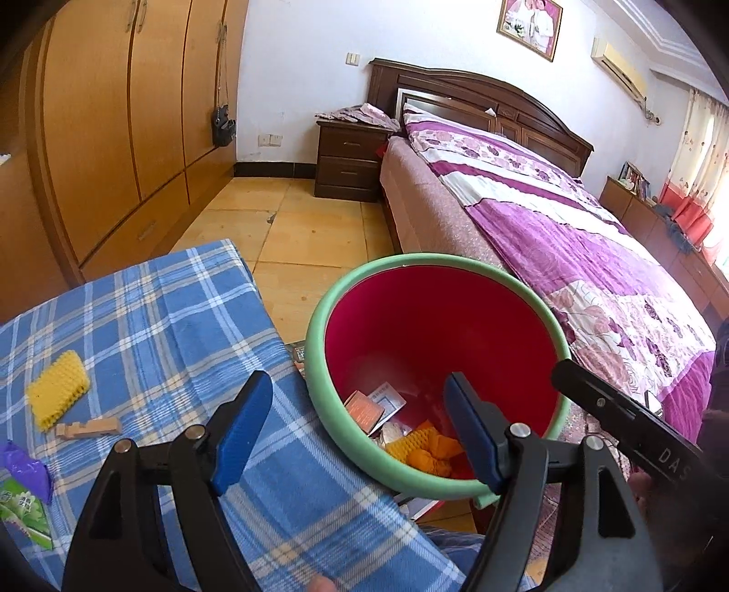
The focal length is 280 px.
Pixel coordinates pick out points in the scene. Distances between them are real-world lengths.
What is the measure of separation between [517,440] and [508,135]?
2.275 m

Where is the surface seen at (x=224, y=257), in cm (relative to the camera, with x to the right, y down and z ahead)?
(-16.2, -5.3, 30.3)

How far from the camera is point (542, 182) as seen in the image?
1318 mm

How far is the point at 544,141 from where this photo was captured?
164.2 cm

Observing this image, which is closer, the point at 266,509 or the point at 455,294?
the point at 266,509

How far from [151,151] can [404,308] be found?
113.9cm

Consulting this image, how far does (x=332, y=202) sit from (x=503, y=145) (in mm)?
1237

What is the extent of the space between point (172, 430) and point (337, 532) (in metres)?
0.133

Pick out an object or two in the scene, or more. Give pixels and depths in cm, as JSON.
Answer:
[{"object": "tabletop", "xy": [151, 319], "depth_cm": 21.7}]

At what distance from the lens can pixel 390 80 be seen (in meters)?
1.445

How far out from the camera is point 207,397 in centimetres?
17.9

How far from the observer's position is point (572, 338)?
37.8 centimetres

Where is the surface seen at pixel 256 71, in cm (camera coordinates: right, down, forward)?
(-71.0, -156.4, 132.0)

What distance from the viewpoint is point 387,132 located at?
1456 mm

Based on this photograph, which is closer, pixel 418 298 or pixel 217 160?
pixel 418 298

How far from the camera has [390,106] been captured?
5.153ft

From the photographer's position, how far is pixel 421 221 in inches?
36.48

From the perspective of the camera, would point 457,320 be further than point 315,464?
Yes
